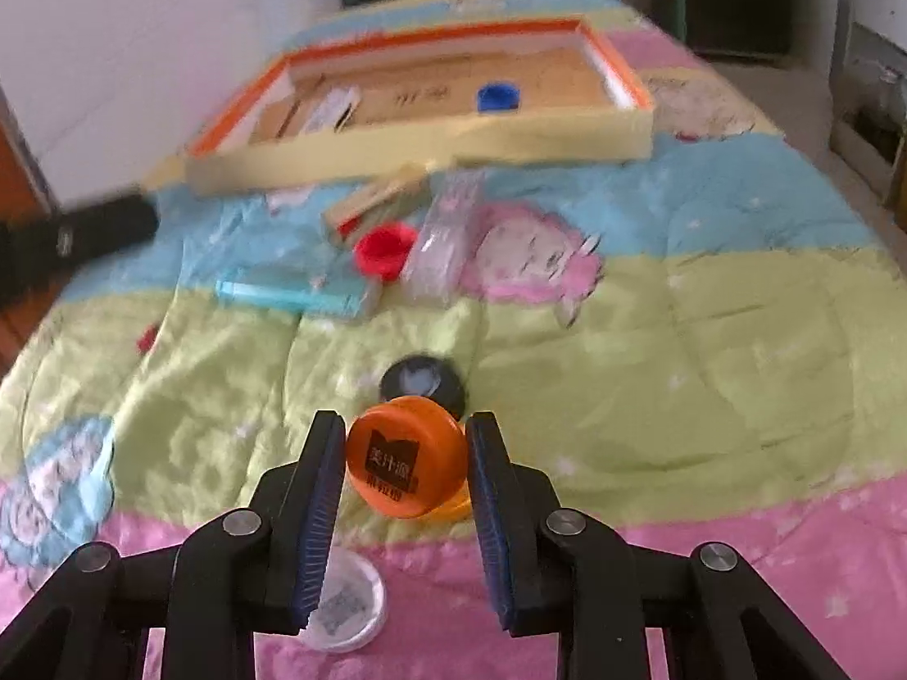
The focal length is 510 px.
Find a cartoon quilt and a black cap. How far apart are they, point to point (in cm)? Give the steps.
Cartoon quilt: pixel (664, 324), depth ≈ 18.3 cm
Black cap: pixel (423, 379), depth ≈ 17.2 cm
Difference in the image plane ≈ 9.8 cm
Depth difference = 18.3 - 17.2 = 1.1 cm
Distance = √(difference in the image plane² + depth difference²) = √(9.8² + 1.1²) = 9.9 cm
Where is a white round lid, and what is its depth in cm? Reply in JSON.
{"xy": [346, 607], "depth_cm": 12.7}
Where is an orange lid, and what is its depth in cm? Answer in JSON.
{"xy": [406, 460], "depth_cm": 11.6}
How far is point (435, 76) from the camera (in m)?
0.412
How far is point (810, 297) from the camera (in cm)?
17.5
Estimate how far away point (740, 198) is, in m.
0.232
